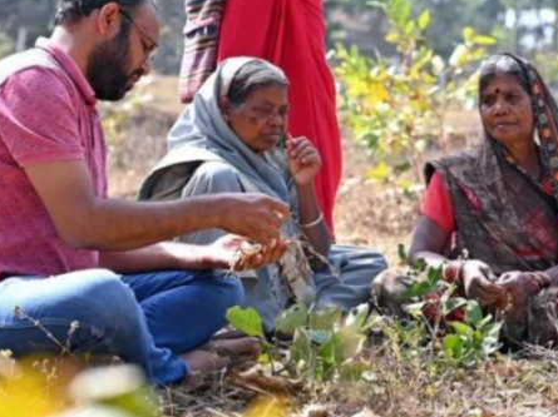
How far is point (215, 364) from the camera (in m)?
4.125
